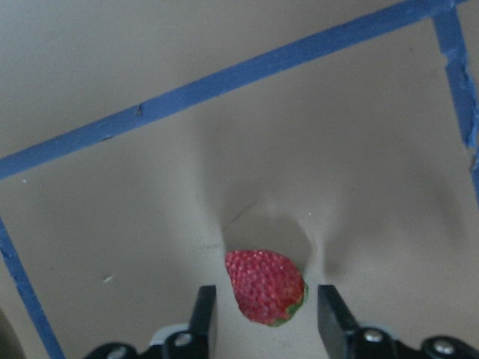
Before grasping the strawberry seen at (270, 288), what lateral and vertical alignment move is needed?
Right 0.1 cm, then up 1.3 cm
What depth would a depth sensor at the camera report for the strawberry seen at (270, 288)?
14.9 cm
